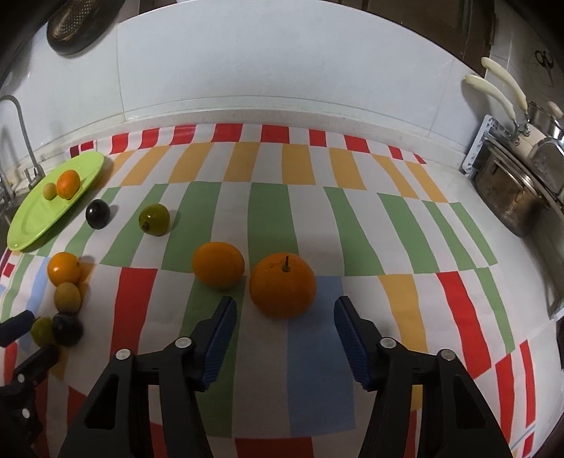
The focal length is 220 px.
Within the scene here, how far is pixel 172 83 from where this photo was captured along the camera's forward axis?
24.2 cm

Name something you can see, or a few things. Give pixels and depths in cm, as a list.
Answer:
- stemmed orange [282,285]: 11.5 cm
- striped tablecloth [268,218]: 19.1 cm

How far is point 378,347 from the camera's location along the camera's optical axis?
0.237 feet

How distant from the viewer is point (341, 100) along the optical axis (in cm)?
29.5

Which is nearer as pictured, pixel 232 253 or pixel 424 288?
pixel 232 253

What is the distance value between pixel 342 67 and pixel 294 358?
1.231 ft

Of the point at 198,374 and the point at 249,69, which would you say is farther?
the point at 249,69

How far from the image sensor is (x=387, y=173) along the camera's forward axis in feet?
0.917

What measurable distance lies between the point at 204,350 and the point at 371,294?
12.4 cm

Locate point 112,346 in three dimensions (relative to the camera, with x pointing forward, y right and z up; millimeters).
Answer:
(99, -117, -71)

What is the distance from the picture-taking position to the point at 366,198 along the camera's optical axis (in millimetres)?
229

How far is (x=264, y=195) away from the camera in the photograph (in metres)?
0.213

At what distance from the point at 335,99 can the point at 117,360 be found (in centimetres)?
39.5

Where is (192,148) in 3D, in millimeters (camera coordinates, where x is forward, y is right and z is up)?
(272, -133, 135)

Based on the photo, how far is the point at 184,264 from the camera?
0.495ft

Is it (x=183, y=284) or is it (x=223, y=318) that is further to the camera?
(x=183, y=284)

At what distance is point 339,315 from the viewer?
0.337 ft

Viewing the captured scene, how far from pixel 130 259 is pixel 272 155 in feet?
0.684
